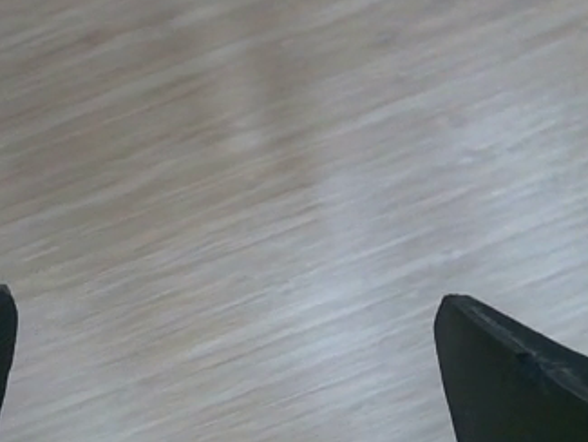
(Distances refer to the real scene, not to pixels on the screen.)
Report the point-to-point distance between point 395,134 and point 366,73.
approx. 2.7 centimetres
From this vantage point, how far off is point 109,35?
approx. 26.6 centimetres
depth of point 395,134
approx. 28.6 centimetres
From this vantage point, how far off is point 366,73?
approx. 28.0 centimetres
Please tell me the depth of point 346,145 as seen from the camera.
approx. 28.4 centimetres
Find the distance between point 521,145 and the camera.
approx. 29.2 centimetres
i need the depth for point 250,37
approx. 27.3 centimetres
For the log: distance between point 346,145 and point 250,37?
approx. 5.7 centimetres
